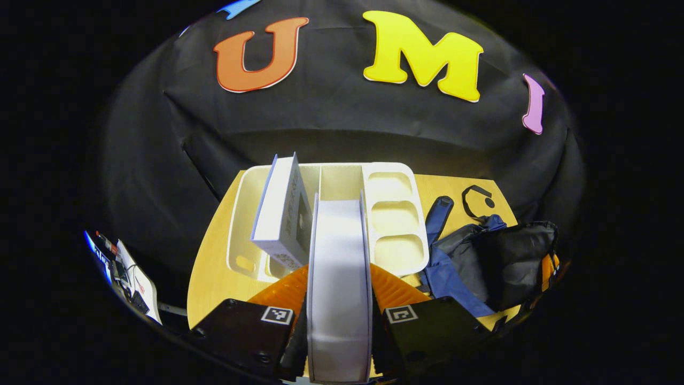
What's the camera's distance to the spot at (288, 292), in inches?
Roughly 3.5in.
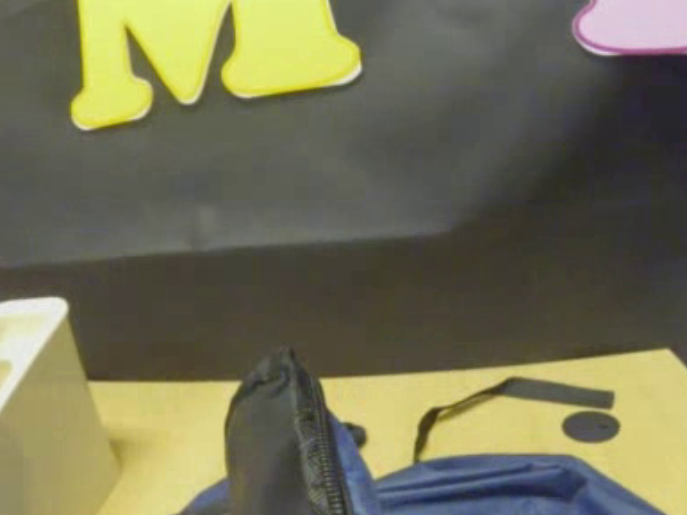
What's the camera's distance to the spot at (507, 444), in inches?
Roughly 19.0in.
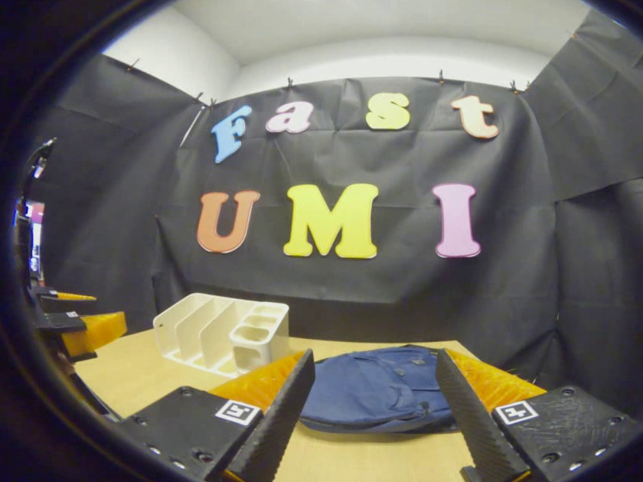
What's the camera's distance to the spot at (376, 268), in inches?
Roughly 33.5in.
